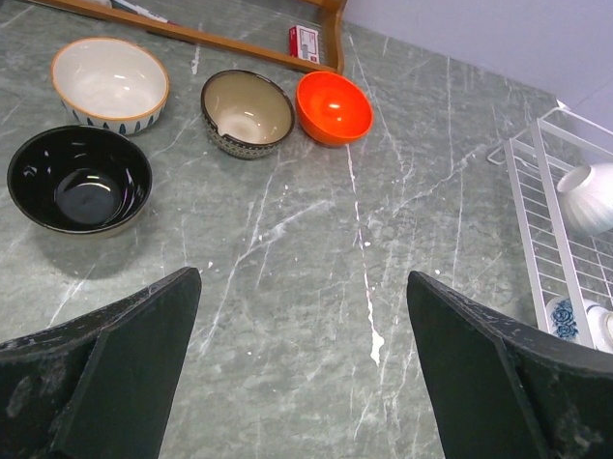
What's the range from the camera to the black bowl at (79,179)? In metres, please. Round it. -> 0.37 metres
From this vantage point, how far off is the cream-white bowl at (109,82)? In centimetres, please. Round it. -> 43 centimetres
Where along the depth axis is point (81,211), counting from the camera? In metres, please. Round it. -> 0.36 metres
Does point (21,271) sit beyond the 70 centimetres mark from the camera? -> no
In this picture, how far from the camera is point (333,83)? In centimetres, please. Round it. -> 53 centimetres
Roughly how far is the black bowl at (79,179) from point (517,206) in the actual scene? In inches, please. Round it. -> 23 inches
